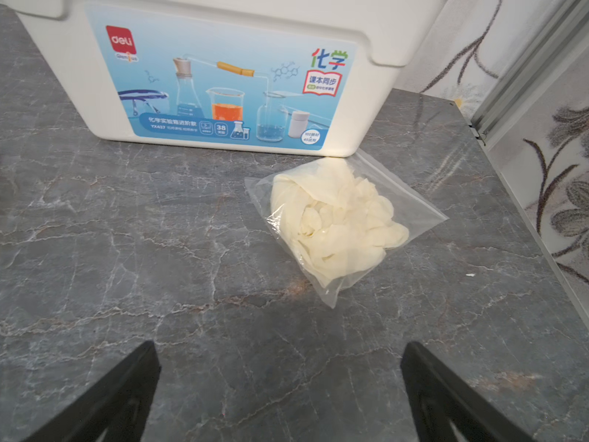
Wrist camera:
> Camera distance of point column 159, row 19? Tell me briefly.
The depth of point column 159, row 19 is 15.1 cm.
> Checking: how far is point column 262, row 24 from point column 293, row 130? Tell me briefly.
Point column 262, row 24 and point column 293, row 130 are 8.7 cm apart.
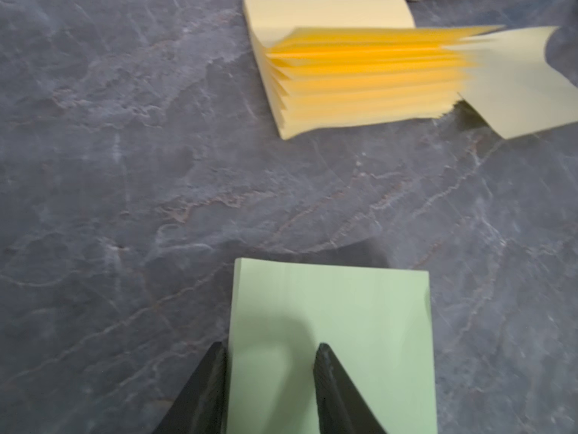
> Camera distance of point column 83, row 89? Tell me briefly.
The depth of point column 83, row 89 is 9.6 cm.
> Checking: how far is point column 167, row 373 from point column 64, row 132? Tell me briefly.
Point column 167, row 373 and point column 64, row 132 are 9.4 cm apart.
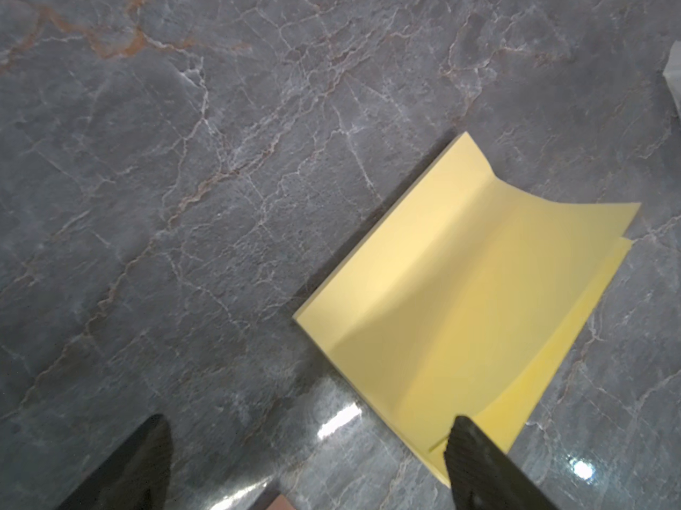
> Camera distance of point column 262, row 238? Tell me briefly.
The depth of point column 262, row 238 is 12.3 cm.
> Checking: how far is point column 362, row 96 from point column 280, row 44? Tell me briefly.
Point column 362, row 96 and point column 280, row 44 are 3.6 cm apart.
